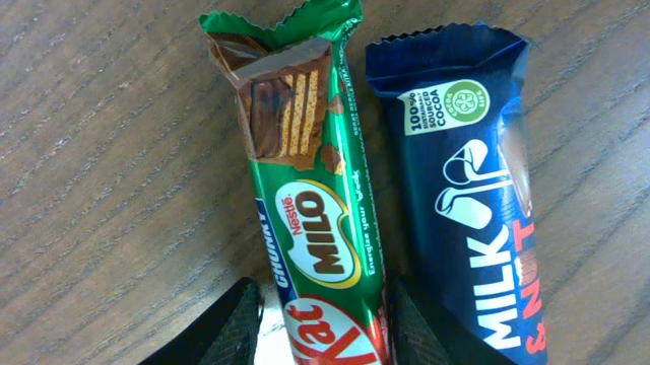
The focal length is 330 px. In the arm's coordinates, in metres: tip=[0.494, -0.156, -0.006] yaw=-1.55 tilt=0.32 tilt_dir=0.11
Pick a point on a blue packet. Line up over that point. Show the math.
Blue packet: at (445, 71)
Where the gripper would land: (321, 301)
Gap right in the image ≈ 0.029 m
Gap up in the image ≈ 0.061 m
Image right, in the arm's axes = (cos(yaw), sin(yaw)) = (cos(-1.55), sin(-1.55)) = (0.021, -1.000)
Image up, in the arm's axes = (-sin(yaw), cos(yaw)) = (1.000, 0.021)
Move = gap right × image right + gap up × image up = 0.029 × (0.021, -1.000) + 0.061 × (1.000, 0.021) = (0.062, -0.028) m
Target = tip + move = (0.494, -0.156) + (0.062, -0.028) = (0.556, -0.184) m
Distance to move = √(0.062² + (-0.028)²) = 0.068 m
Lined up already (within 0.02 m)? 0.068 ≥ 0.02, so no
